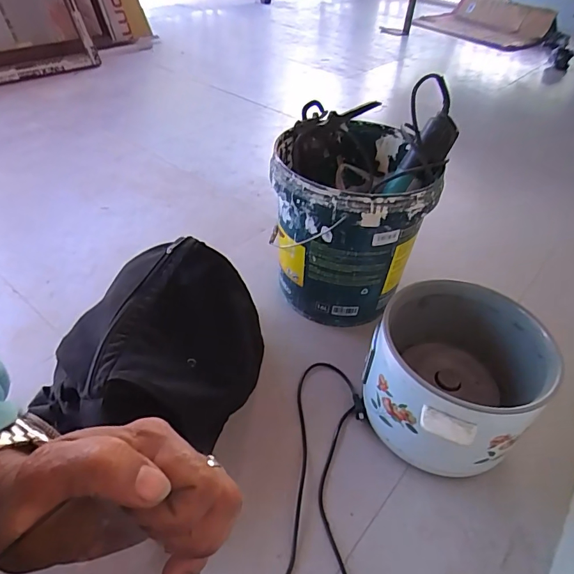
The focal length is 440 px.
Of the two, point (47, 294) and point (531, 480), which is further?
point (47, 294)

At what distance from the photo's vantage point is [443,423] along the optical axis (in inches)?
21.57

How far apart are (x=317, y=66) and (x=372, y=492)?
197.6 cm

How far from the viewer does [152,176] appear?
1.27 meters

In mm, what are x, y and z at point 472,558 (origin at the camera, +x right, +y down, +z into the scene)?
(248, 364, 586)

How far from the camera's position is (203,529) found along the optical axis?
0.23 m

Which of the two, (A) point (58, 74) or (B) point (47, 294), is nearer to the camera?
(B) point (47, 294)

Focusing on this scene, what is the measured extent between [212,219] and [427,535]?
84.4 cm

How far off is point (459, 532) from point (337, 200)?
1.660 ft

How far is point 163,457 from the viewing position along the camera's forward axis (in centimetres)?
21.9

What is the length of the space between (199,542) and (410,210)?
57.7cm

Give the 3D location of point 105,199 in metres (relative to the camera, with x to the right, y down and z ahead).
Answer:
(-0.493, -0.239, 1.187)

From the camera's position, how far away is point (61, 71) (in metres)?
1.89

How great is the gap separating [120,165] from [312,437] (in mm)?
1046

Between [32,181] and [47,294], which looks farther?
[32,181]

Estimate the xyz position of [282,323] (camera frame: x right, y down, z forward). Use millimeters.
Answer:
(-8, 73, 883)

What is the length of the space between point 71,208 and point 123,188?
0.15 metres

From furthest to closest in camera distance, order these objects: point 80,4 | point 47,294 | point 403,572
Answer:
1. point 80,4
2. point 47,294
3. point 403,572

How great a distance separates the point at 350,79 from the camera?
6.455 ft

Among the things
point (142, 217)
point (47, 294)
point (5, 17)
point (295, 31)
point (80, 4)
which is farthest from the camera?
point (295, 31)

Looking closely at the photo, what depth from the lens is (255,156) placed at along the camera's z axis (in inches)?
55.36

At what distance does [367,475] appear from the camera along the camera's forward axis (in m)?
0.66

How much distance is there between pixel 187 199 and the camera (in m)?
1.17
